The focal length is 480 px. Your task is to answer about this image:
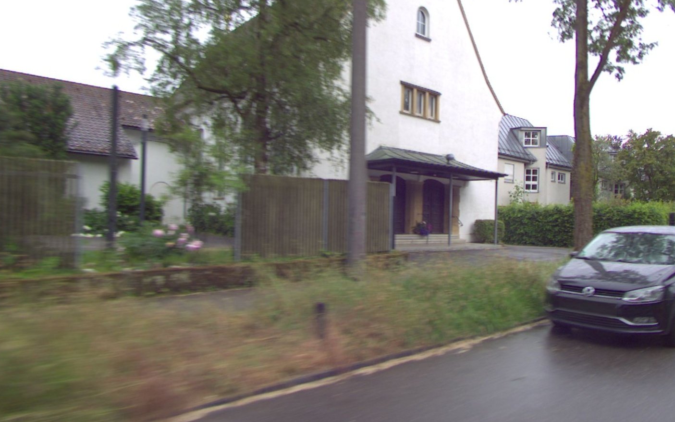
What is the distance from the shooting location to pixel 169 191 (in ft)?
31.4

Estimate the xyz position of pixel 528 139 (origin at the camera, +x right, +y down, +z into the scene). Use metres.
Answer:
(14.95, -5.38, 36.53)

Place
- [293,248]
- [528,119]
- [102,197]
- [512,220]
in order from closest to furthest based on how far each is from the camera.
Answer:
[293,248], [102,197], [512,220], [528,119]

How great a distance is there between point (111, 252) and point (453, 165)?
1305 cm

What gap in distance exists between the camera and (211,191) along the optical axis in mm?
9280

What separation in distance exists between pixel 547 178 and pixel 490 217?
1652cm

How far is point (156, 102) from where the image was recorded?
1080cm

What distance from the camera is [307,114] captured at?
12.4 meters

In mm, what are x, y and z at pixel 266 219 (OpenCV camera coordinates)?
(-1380, 171, 9428)

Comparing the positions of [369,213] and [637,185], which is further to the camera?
[637,185]

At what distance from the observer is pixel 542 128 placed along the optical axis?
3435cm

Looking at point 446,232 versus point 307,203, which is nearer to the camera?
point 307,203

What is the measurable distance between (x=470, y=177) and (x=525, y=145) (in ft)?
48.9

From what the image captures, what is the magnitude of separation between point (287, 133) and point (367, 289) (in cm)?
562

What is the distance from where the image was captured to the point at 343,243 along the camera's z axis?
416 inches

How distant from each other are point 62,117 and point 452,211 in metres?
16.0

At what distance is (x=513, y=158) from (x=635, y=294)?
28.8 meters

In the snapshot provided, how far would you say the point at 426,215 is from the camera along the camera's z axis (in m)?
21.0

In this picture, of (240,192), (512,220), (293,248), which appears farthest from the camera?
(512,220)

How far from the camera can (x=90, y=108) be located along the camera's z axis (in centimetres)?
2357

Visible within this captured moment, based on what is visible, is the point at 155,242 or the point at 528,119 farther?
the point at 528,119

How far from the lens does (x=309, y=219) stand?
33.0ft

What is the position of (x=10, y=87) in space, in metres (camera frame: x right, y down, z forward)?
(-11.28, -4.11, 17.30)
